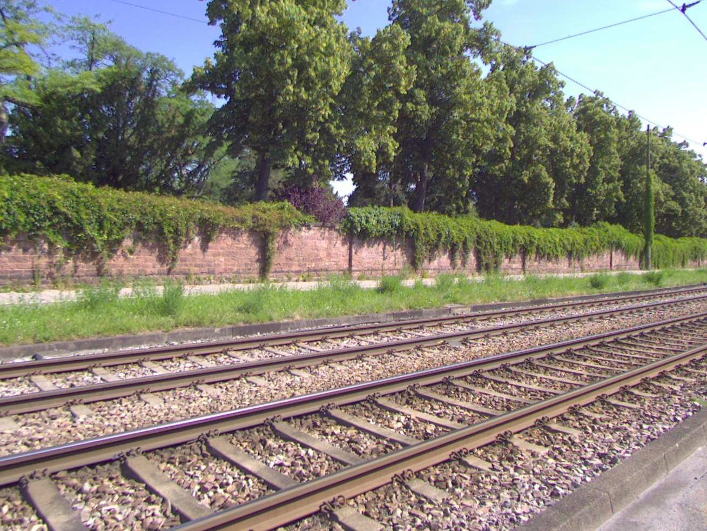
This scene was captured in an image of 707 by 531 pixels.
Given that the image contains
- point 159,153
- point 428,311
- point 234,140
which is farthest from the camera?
point 159,153

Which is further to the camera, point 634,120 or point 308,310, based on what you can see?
point 634,120

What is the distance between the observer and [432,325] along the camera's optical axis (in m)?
11.3

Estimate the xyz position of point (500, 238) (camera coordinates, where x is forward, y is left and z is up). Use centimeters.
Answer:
(2923, -778, 143)

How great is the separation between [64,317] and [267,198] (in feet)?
44.5

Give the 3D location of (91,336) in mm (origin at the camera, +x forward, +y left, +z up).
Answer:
(7453, 3757, -973)

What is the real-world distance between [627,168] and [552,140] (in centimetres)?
2458

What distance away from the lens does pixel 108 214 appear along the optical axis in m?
13.9

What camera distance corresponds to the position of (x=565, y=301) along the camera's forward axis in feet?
50.7

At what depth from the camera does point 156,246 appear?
15117 millimetres

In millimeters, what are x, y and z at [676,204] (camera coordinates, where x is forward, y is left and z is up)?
(54561, -31377, 5719)

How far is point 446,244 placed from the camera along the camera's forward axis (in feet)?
85.5

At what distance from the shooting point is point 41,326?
288 inches

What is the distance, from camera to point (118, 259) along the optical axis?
14.4 m

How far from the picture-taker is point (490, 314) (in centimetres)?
1284

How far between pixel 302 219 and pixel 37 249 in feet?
29.0

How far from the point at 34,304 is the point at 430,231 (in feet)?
60.4

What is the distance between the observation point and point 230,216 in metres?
16.9

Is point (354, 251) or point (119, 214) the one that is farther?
point (354, 251)

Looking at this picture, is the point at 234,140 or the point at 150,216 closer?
the point at 150,216

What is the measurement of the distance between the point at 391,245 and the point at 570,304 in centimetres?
884

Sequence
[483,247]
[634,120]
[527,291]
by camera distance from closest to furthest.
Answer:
1. [527,291]
2. [483,247]
3. [634,120]

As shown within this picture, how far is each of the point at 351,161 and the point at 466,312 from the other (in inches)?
403
